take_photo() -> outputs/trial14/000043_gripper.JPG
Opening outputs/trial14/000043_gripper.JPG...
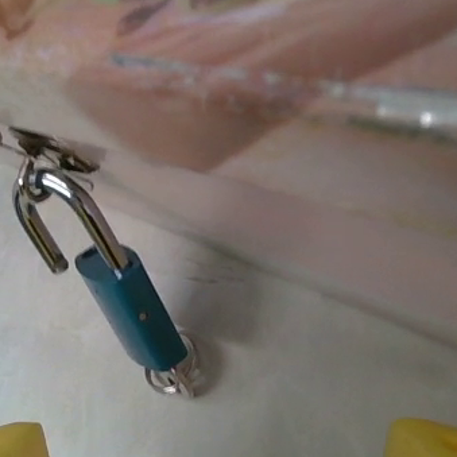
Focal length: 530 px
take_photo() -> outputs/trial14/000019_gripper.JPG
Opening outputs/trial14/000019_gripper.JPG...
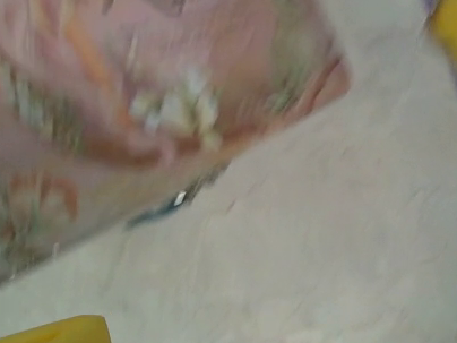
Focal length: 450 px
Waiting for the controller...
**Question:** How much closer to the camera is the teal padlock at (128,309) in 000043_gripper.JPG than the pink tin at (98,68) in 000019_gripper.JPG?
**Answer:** 3.7 cm

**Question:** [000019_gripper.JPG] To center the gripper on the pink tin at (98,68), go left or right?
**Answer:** left

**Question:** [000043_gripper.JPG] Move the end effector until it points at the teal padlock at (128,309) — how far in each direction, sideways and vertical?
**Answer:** 1.8 cm to the left, then 1.3 cm up

